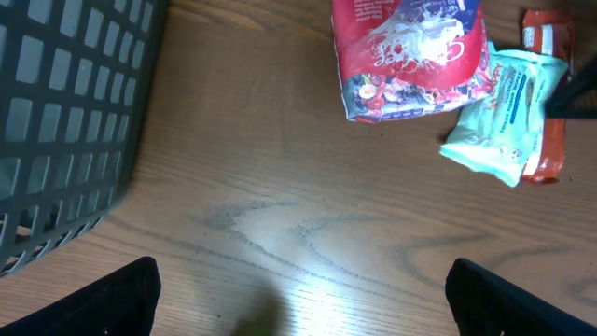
How far in front of the end effector tip, along its axis, is the orange-red packet at 546,140? Use centimeters. No need to be exact. Answer in a sentence. Answer: The forward offset of the orange-red packet at 546,140 from the gripper's fingertips along the gripper's axis is 20 cm.
I need to line up with the mint-green packet at 504,116. How far sideways? Use centimeters. No need to be exact. Answer in a sentence. Answer: The left/right displacement of the mint-green packet at 504,116 relative to the tool tip is 19 cm to the right.
Aligning with the pink-red snack bag at 410,56. Lateral correction? Vertical correction? Use centimeters. No need to be exact. Answer in a sentence. Answer: Depth aside, aligning with the pink-red snack bag at 410,56 needs a move of 10 cm to the right and 4 cm up.
How far must the arm move sideways so the gripper is aligned with the orange-red packet at 546,140? Use centimeters. No need to be exact. Answer in a sentence. Answer: The lateral shift required before the jaws line up with the orange-red packet at 546,140 is 24 cm to the right.
Suppose you drive the end effector forward by 10 cm. Would you still come up short of the mint-green packet at 504,116? (yes/no) Answer: Yes.
